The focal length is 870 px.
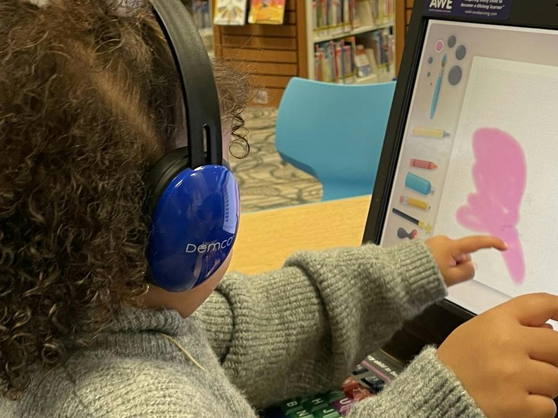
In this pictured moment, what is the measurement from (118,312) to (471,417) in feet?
0.74

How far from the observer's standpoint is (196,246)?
0.54 metres

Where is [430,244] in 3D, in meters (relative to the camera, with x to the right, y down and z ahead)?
(0.15, 0.03, 0.83)

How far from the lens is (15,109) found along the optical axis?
0.48 metres

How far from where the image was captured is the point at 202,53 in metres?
0.54

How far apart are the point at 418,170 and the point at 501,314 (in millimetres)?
399

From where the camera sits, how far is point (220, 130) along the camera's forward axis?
1.79ft

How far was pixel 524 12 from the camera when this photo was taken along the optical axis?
0.76m

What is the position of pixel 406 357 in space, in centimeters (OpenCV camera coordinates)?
(13, 16, 90)

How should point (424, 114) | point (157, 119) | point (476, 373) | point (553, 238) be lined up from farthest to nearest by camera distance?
point (424, 114) > point (553, 238) > point (157, 119) > point (476, 373)

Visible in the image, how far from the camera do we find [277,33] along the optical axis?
16.6 ft

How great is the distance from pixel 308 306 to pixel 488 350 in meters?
0.39

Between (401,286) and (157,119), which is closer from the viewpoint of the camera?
(157,119)

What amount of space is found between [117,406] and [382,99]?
1813mm

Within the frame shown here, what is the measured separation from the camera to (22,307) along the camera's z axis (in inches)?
19.9

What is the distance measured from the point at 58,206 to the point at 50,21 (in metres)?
0.10

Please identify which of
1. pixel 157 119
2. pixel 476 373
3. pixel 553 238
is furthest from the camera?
pixel 553 238

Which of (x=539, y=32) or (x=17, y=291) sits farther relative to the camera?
(x=539, y=32)

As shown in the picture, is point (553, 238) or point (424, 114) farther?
point (424, 114)

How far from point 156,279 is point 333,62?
5412 mm

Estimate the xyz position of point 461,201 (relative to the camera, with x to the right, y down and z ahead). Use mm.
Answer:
(177, -8, 826)

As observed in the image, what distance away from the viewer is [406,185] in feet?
2.97

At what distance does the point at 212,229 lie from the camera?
54cm
